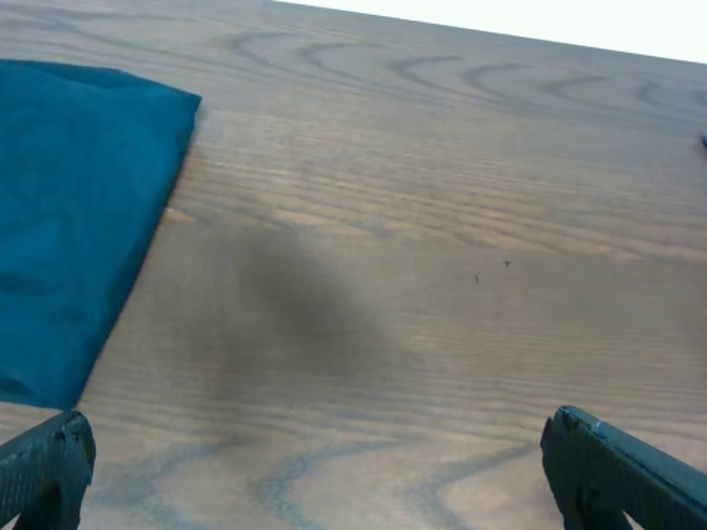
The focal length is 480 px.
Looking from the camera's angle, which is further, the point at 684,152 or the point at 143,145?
the point at 684,152

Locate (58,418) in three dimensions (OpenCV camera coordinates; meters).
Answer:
(-0.054, 0.028, 0.083)

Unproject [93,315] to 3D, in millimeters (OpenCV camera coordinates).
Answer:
(-189, 37, 334)

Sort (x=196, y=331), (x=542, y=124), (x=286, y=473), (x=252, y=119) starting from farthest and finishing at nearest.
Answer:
(x=542, y=124) → (x=252, y=119) → (x=196, y=331) → (x=286, y=473)

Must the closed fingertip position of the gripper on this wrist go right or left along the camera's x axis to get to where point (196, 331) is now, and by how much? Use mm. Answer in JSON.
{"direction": "left", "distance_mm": 114}

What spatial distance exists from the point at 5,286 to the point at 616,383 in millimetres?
491

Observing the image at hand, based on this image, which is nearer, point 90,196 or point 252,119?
point 90,196

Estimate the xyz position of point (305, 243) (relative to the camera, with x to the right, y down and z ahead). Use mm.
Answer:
(-43, -19, 424)

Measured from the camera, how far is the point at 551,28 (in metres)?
0.645

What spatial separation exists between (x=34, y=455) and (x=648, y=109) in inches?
28.75

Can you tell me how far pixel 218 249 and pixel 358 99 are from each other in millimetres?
243

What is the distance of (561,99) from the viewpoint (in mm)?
601

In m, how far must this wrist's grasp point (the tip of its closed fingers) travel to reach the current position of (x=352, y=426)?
0.273

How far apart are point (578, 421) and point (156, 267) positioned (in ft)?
1.176

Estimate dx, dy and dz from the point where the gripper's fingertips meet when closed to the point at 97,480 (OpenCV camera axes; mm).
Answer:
(-160, 108, 205)

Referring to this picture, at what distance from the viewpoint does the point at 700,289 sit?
492 mm

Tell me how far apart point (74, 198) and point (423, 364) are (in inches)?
12.24

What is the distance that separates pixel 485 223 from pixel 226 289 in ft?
0.844

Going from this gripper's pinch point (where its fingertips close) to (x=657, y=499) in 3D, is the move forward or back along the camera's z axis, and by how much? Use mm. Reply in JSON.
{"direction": "back", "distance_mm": 27}

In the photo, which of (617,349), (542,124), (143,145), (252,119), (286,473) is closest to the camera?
(286,473)

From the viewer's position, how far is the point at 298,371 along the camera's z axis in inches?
14.39

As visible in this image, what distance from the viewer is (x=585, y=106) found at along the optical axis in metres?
0.603

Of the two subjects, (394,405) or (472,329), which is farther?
(472,329)

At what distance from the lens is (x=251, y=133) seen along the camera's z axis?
474mm

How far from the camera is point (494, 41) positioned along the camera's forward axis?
0.635 meters

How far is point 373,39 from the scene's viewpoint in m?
0.588

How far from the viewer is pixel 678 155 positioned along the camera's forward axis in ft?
1.938
